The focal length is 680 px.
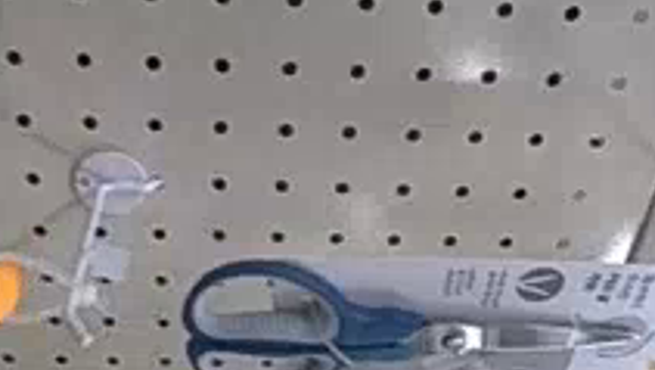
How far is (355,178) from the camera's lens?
320 mm

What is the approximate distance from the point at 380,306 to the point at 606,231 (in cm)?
16.4

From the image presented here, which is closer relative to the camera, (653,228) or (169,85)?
(169,85)

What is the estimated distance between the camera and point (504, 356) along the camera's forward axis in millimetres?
261

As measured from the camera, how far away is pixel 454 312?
0.816ft

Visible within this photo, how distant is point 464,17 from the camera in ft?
0.940

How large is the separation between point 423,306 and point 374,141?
0.092 meters

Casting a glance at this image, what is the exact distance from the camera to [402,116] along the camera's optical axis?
0.306 metres

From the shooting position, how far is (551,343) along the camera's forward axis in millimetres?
260

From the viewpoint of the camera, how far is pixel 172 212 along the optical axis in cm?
31.9

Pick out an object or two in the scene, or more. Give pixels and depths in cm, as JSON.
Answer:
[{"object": "blue scissors", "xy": [274, 331], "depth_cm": 24.0}]

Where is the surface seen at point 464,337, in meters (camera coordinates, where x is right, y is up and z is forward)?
(0.049, -0.056, 0.250)

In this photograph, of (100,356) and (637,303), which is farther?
(100,356)

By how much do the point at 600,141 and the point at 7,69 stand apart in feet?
0.874

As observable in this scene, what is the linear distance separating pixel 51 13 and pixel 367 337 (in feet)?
0.585

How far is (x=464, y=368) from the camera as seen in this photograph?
261 mm

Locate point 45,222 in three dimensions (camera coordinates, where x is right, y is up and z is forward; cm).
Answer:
(-13.7, -1.8, 31.4)
